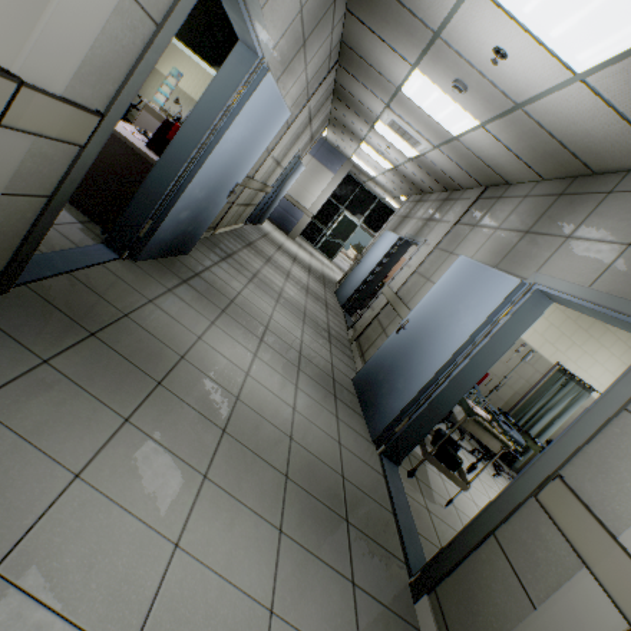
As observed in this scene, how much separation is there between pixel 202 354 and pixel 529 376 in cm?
635

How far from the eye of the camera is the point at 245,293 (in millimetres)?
5943

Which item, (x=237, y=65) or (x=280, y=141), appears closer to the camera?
(x=237, y=65)

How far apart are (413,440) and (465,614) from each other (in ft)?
6.37

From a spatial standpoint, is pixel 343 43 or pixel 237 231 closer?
pixel 343 43

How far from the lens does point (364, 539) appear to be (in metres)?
2.99

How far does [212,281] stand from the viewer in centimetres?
536

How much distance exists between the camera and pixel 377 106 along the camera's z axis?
7484mm

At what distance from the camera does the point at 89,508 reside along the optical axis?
176 cm

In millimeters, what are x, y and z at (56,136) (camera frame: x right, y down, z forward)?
(-1091, -752, 1855)

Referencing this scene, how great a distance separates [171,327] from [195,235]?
6.32 feet

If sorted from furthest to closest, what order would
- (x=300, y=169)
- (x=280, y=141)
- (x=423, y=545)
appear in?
(x=300, y=169)
(x=280, y=141)
(x=423, y=545)

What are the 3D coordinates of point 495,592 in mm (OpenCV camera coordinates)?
(904, 1403, 2414)

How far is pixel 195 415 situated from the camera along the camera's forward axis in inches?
110

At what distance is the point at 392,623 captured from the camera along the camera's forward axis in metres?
2.50

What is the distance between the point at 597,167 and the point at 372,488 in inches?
138

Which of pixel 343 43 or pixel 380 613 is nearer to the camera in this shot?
pixel 380 613

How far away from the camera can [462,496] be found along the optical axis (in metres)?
5.14

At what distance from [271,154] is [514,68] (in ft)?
13.7

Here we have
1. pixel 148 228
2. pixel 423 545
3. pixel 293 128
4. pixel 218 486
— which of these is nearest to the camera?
pixel 218 486

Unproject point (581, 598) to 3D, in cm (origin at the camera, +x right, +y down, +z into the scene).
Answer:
(111, 118, 202)

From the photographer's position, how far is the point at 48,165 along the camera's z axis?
204 centimetres

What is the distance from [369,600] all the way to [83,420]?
5.78 feet
